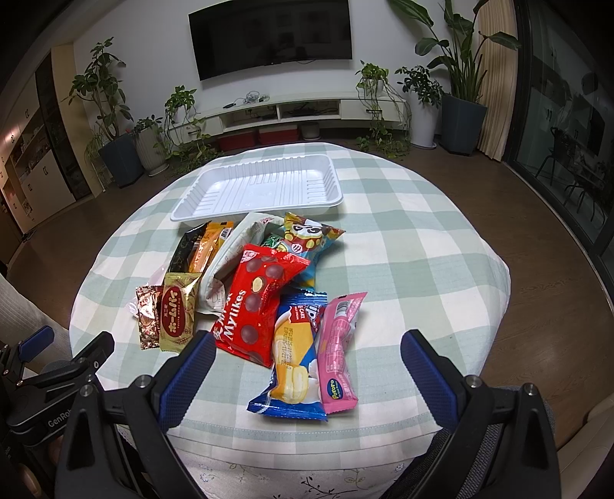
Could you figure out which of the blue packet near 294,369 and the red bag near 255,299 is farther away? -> It's the red bag.
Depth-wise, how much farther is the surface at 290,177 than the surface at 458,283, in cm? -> Estimated 20.1 cm.
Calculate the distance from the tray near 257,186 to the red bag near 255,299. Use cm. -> About 29.3 cm apart.
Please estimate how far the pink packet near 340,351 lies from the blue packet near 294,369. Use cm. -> 3.8 cm or so.
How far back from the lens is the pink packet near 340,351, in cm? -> Approximately 17.5 cm.
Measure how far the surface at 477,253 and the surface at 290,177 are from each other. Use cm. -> They're about 35.9 cm apart.
